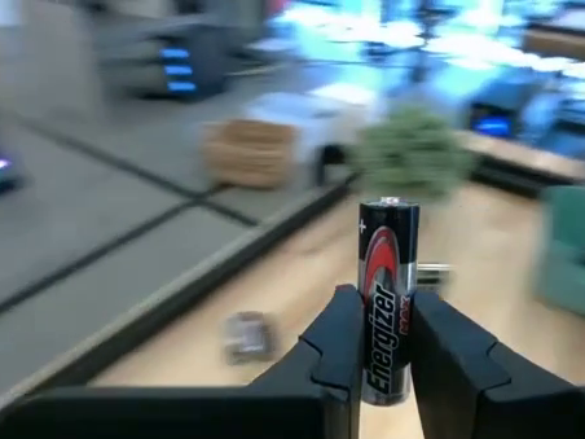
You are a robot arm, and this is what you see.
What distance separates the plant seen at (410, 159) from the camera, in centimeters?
roughly 48.4 cm
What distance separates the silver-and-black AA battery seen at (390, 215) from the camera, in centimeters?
roughly 9.4 cm
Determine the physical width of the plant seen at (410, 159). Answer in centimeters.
roughly 12.4 cm
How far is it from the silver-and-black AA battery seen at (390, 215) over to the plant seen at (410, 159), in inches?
roughly 15.9 in
